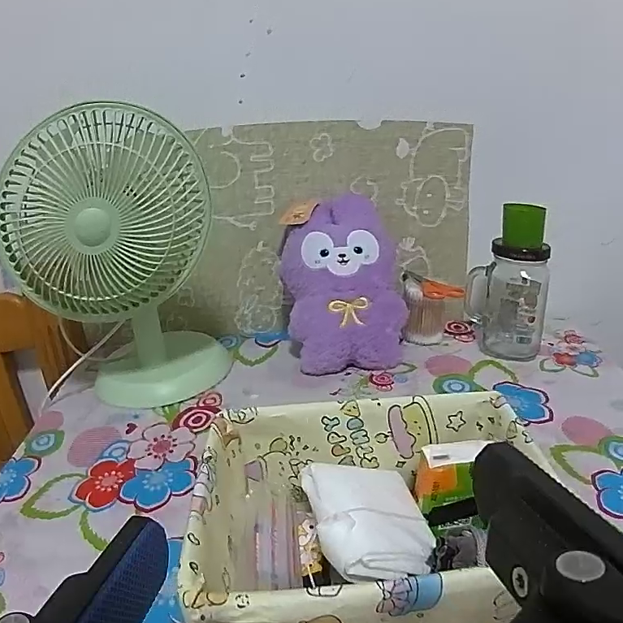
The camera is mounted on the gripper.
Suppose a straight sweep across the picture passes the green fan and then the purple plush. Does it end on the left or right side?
Right
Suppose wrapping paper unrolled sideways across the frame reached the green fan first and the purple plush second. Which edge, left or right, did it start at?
Left
